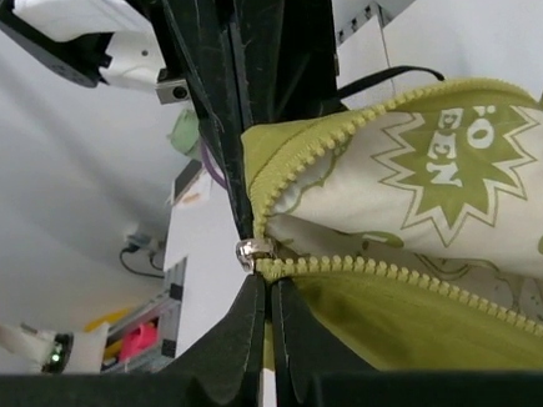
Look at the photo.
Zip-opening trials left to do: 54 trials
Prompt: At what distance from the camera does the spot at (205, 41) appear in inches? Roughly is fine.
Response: 6 inches

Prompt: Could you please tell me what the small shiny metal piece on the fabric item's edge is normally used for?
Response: Opening and closing the zip

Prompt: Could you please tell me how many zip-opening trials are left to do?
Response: 54 trials

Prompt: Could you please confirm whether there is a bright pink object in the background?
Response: Yes, there is.

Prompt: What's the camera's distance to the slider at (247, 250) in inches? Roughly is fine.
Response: 6 inches

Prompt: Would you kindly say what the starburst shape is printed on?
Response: The white patterned fabric

